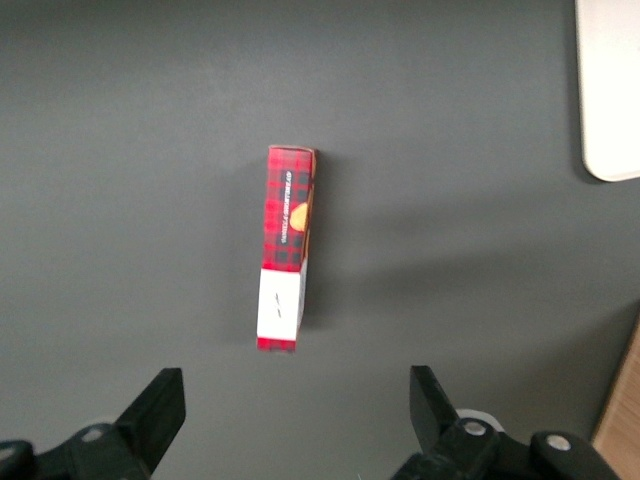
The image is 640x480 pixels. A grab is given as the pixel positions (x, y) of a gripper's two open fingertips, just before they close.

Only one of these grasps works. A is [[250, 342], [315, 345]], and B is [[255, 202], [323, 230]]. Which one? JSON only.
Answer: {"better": "B", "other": "off_balance"}

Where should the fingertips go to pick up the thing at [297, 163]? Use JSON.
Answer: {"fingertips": [[258, 245], [314, 251]]}

